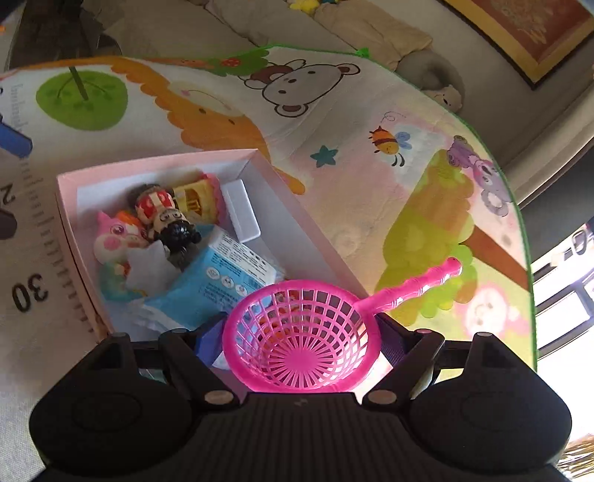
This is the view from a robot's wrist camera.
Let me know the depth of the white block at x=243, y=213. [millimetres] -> 204 mm.
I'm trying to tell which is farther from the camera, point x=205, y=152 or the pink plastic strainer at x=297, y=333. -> Point x=205, y=152.
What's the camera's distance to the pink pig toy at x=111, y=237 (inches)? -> 6.2 in.
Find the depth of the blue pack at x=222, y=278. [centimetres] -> 18.0 cm.
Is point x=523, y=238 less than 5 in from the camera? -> No.
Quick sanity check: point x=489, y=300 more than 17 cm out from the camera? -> Yes.
